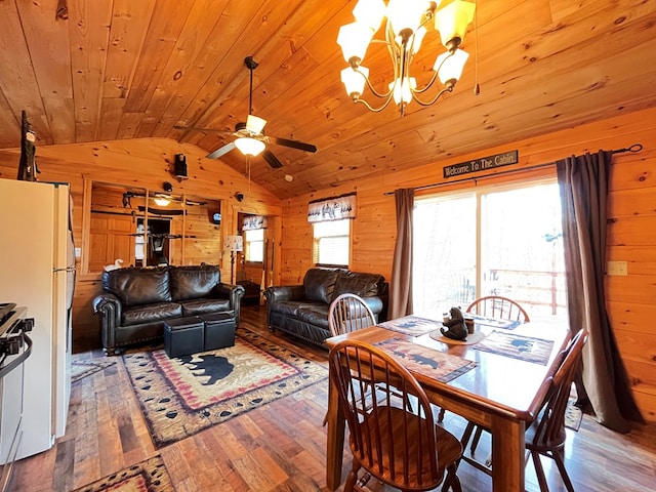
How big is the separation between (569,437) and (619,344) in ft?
2.92

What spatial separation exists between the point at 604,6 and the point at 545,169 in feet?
4.20

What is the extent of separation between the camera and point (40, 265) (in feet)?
5.58

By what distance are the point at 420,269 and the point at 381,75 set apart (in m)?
2.34

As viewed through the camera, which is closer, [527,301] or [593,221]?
[593,221]

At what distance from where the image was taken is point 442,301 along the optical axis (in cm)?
367

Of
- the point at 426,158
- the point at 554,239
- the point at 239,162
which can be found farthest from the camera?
the point at 239,162

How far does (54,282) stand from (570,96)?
390 cm

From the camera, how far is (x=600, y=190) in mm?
2301

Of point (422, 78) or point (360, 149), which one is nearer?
point (422, 78)

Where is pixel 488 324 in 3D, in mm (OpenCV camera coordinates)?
(1115, 545, 2004)

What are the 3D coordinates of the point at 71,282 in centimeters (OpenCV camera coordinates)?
(-186, 26, 208)

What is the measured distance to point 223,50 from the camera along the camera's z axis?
2.40 m

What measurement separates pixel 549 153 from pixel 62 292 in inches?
157

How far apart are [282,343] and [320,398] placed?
143 centimetres

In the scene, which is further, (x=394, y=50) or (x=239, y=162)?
(x=239, y=162)

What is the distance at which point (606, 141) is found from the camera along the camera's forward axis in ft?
7.80

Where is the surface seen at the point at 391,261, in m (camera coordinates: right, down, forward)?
(0.88, 0.22, 4.03)

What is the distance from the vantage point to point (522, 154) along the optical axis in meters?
2.84

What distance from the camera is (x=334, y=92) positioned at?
9.57ft

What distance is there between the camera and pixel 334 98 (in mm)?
3000

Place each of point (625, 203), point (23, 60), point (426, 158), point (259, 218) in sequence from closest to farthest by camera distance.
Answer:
point (23, 60)
point (625, 203)
point (426, 158)
point (259, 218)

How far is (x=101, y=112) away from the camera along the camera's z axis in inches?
123
